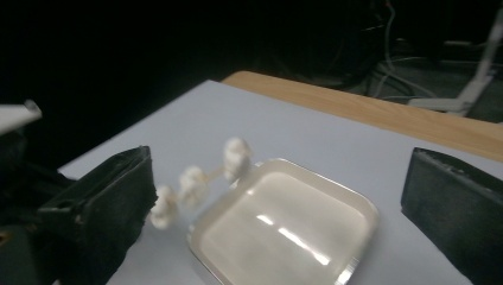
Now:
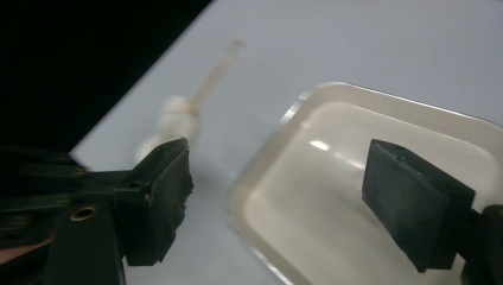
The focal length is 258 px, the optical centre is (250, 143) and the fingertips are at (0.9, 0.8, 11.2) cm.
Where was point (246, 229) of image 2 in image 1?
[201, 256]
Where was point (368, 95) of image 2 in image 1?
[300, 170]
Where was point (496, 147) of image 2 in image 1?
[368, 214]
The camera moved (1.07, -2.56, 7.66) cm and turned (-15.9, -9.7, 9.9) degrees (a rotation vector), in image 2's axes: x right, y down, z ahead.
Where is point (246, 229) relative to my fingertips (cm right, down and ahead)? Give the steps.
In image 1: (201, 256)
Lens distortion: small
Corrected for the turn = (201, 256) rotated by (15.9, 9.7, -9.9) degrees = (260, 180)
Disparity in y = 180 - 229 = -49 px
Pixels from centre = 180 - 143 = 37 px
Depth = (focal length * move down - pixels from centre * move ahead) / disparity = (258 * (-2.56) - 37 * 7.66) / (-49) = (-660.48 - 283.42) / (-49) = -943.9 / (-49) = 19.3 cm
Right of the camera = (x - centre x) * depth / focal length = (246 - 250) * 19.3 / 258 = -0.3 cm
Down from the camera = (y - centre y) * depth / focal length = (229 - 143) * 19.3 / 258 = 6.4 cm
From the fingertips = (right, down, depth) - fingertips = (-0.3, 6.4, 19.3) - (0.9, 0.8, 11.2) = (-1.2, 5.6, 8.1) cm
Is that point where the fingertips would close? no
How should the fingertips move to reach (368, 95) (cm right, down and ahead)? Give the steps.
In image 1: (300, 170)
Lens distortion: small
Corrected for the turn = (300, 170) rotated by (15.9, 9.7, -9.9) degrees = (346, 84)
Disparity in x = 346 - 368 = -22 px
Pixels from centre = 346 - 250 = 96 px
Depth = (focal length * move right - pixels from centre * move ahead) / disparity = (258 * 1.07 - 96 * 7.66) / (-22) = (276.06 - 735.36) / (-22) = -459.3 / (-22) = 20.9 cm
Right of the camera = (x - centre x) * depth / focal length = (368 - 250) * 20.9 / 258 = 9.6 cm
Down from the camera = (y - centre y) * depth / focal length = (95 - 143) * 20.9 / 258 = -3.9 cm
From the fingertips = (right, down, depth) - fingertips = (9.6, -3.9, 20.9) - (0.9, 0.8, 11.2) = (8.7, -4.7, 9.7) cm
Is that point where the fingertips would close? no
